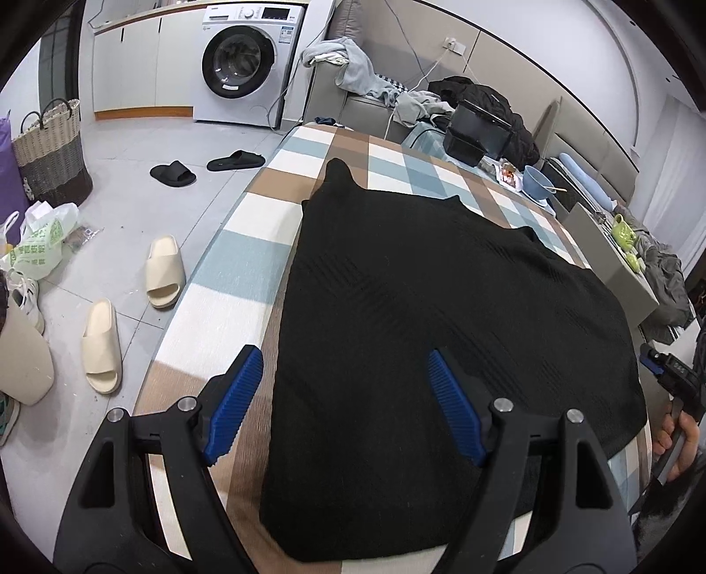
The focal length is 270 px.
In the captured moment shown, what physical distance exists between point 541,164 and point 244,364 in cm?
320.1

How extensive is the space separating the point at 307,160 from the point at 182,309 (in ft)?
0.945

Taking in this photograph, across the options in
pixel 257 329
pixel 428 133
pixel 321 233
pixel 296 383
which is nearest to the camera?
pixel 296 383

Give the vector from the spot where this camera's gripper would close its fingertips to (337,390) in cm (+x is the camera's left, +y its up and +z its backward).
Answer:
(0.3, -3.0, -1.9)

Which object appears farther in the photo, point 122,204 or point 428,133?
point 428,133

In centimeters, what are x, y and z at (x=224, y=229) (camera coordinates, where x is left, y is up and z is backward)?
(11.2, 4.6, -23.8)

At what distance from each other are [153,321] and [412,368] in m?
0.749

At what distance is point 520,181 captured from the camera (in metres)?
0.958

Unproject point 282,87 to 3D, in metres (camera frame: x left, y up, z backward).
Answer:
(0.407, 1.292, -1.476)

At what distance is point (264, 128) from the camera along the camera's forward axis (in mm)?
1699

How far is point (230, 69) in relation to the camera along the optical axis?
1.387 metres

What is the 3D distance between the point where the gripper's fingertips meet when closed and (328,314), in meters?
0.055

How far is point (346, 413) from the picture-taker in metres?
0.143

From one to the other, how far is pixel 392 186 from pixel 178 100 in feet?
7.389

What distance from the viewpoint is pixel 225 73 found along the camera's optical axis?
1378 millimetres

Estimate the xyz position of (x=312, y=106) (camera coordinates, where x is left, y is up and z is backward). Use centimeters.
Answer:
(17.9, 102.3, -137.4)

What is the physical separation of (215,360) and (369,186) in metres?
0.295

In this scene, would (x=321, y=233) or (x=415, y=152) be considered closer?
(x=321, y=233)

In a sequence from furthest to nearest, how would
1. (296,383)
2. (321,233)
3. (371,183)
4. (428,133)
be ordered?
(428,133), (371,183), (321,233), (296,383)

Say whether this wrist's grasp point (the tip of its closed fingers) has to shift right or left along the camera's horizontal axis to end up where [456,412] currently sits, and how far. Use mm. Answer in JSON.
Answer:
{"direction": "right", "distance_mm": 38}

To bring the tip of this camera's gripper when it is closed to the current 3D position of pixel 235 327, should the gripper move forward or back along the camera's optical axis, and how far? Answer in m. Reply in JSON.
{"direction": "forward", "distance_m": 0.048}

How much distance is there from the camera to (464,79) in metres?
1.538

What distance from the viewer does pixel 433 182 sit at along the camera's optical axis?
1.463ft

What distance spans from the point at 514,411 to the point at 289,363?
12.2 cm

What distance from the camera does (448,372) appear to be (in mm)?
90

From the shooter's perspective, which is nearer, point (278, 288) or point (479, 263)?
point (278, 288)

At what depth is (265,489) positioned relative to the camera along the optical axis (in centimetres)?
10.5
